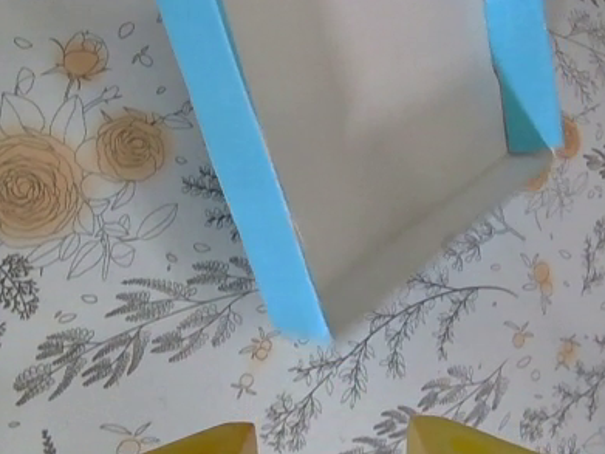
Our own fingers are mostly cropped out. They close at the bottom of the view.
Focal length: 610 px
Question: Operator check: the paper box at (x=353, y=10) left or right of TCP?
Answer: Right.

Question: How far vertically does the paper box sit from the gripper's forward line, in the gripper's own frame? A rough figure will do.
Answer: 2 in up.

